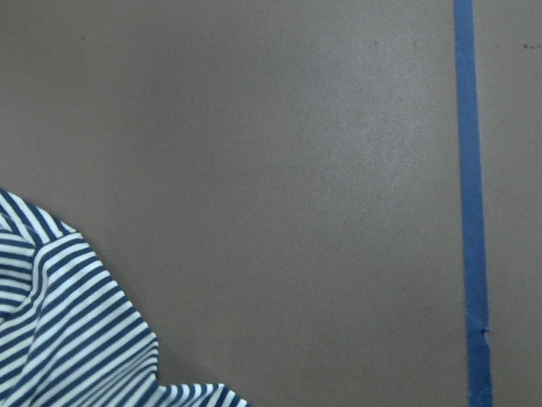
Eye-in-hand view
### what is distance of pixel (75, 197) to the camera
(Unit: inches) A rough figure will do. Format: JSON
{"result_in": 8}

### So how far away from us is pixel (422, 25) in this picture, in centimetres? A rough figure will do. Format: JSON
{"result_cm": 22}

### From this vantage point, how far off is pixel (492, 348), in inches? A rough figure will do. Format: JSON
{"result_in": 7}

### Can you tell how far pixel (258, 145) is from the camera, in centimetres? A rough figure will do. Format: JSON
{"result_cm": 21}

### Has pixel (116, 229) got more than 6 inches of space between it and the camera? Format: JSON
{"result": true}

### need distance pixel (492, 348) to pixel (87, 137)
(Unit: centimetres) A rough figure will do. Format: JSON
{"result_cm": 22}

